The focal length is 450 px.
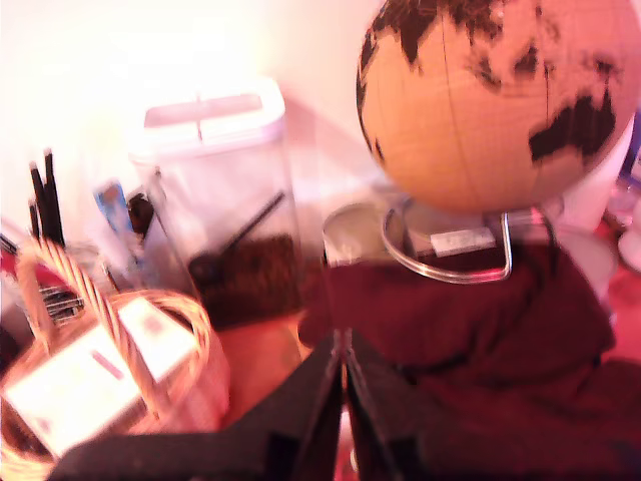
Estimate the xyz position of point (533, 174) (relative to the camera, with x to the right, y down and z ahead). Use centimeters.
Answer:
(16.4, -5.4, 35.6)

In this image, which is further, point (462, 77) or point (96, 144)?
point (96, 144)

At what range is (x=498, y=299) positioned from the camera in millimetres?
452

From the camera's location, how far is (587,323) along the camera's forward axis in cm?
44.3

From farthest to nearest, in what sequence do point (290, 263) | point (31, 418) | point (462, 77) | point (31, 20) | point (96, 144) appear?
1. point (290, 263)
2. point (96, 144)
3. point (31, 20)
4. point (31, 418)
5. point (462, 77)

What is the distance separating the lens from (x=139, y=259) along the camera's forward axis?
52.5cm

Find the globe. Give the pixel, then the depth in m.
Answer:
[491, 100], 0.330 m

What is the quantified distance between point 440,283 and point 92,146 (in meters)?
0.409

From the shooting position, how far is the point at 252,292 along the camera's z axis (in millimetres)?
570

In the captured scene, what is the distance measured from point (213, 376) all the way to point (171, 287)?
0.516ft

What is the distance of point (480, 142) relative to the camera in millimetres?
346

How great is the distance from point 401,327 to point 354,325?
0.046m

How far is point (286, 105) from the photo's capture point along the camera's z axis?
0.544 meters

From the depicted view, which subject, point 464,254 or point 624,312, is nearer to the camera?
point 464,254

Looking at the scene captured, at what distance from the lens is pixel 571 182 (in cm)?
37.3

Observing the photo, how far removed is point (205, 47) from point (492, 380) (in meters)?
0.462

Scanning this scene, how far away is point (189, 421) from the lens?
17.09 inches

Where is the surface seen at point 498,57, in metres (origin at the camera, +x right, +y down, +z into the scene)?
(0.123, -0.132, 0.320)
